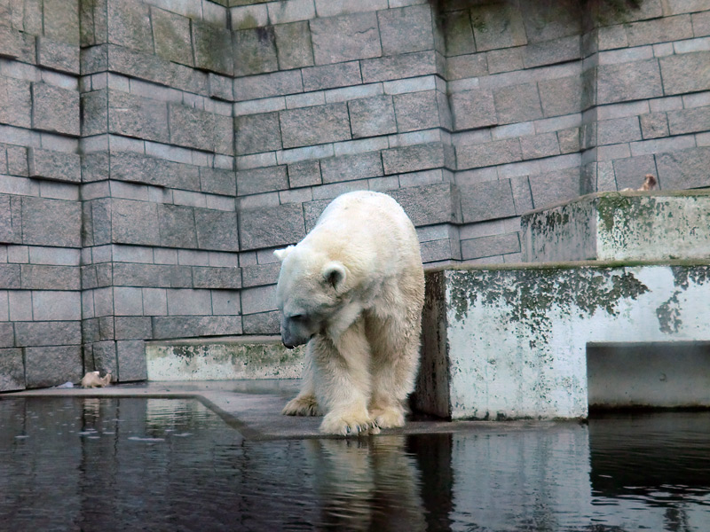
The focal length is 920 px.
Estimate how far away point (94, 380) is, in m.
10.008
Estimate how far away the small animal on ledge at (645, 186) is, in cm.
868.0
